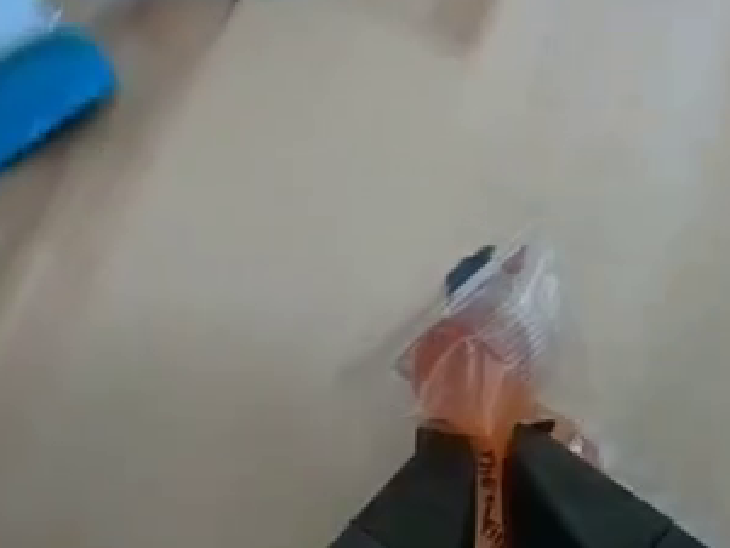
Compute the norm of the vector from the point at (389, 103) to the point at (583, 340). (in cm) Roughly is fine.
approximately 6 cm
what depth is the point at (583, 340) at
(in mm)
approximately 135 mm
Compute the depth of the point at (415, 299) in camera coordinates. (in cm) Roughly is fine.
approximately 14 cm
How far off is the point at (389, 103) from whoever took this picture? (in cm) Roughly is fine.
approximately 15 cm
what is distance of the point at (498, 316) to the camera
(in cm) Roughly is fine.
approximately 13 cm
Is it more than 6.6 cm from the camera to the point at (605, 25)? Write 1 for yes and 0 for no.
1
